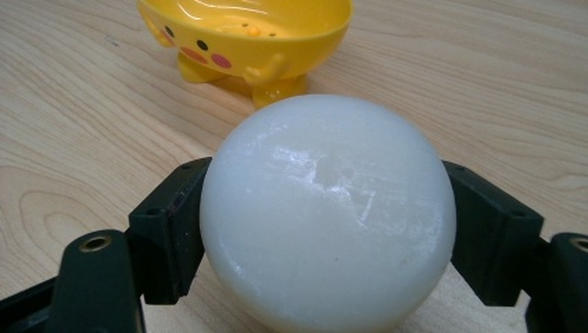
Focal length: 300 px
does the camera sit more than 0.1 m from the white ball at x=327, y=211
no
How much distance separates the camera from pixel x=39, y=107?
Around 0.188 m.
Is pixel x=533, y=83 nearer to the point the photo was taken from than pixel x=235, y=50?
no
